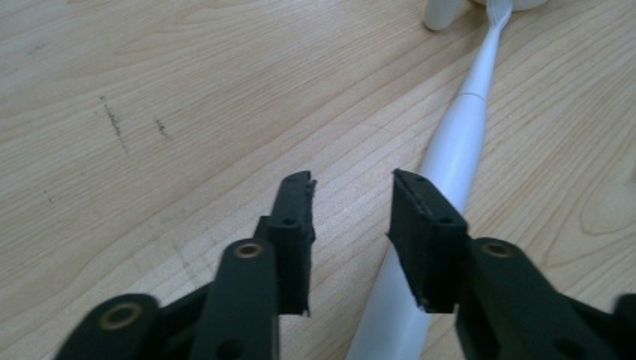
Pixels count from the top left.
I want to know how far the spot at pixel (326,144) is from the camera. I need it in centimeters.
Around 17.3 cm
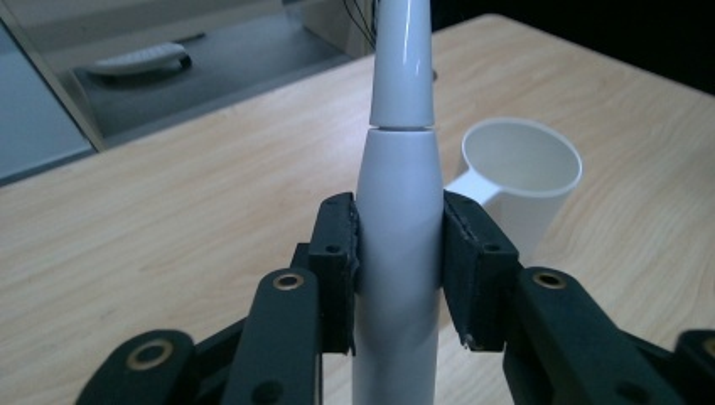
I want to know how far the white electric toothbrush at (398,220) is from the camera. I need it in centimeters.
Around 9.0 cm
